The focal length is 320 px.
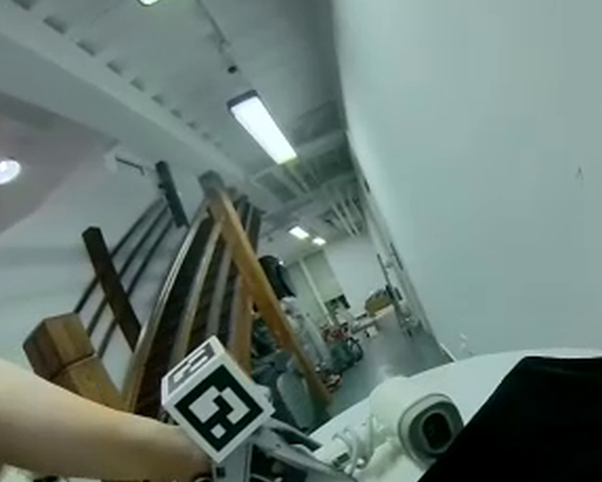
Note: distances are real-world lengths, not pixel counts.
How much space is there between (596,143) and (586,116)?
0.112 feet

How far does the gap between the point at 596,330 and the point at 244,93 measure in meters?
2.53

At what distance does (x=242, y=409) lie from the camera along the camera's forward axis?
0.24m

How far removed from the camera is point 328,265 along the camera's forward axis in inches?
183.53

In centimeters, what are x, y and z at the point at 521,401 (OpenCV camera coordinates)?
(21.0, 15.1, 23.0)

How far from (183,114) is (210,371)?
2.94 m

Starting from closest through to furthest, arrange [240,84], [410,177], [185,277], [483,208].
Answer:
[483,208] → [410,177] → [185,277] → [240,84]

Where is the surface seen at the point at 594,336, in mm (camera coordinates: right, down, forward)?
(430, 116, 322)

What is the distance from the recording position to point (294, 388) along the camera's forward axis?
94.03 inches

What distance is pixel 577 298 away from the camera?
0.36m

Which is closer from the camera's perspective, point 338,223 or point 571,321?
point 571,321

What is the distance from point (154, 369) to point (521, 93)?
5.285 ft

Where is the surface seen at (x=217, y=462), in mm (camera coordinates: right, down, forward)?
(-81, 165, 227)

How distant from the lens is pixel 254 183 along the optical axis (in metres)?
4.36

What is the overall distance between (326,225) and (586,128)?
4.46m

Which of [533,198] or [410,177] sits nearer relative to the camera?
[533,198]

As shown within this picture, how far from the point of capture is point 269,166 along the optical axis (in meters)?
4.19

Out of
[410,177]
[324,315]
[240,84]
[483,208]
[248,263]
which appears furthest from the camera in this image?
[324,315]

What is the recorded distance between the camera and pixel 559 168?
1.134 ft

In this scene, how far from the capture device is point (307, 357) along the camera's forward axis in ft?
10.14

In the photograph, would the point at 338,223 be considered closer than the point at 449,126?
No

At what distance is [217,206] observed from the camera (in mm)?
3296

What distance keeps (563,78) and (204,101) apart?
2854mm
